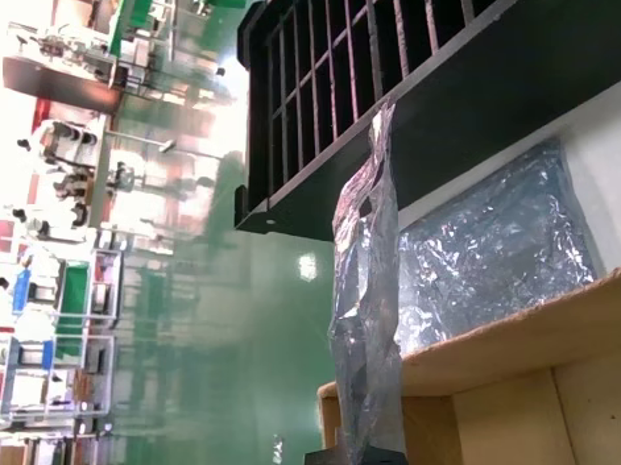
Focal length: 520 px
Of the spot at pixel <306, 401> and the spot at pixel <71, 74>, the more remote from the camera is the spot at pixel <71, 74>.
In camera coordinates, the spot at pixel <268, 444> has a depth of 268 cm.
Depth-wise, of the spot at pixel <21, 361> and the spot at pixel <215, 181>, the nearer is the spot at pixel <215, 181>.
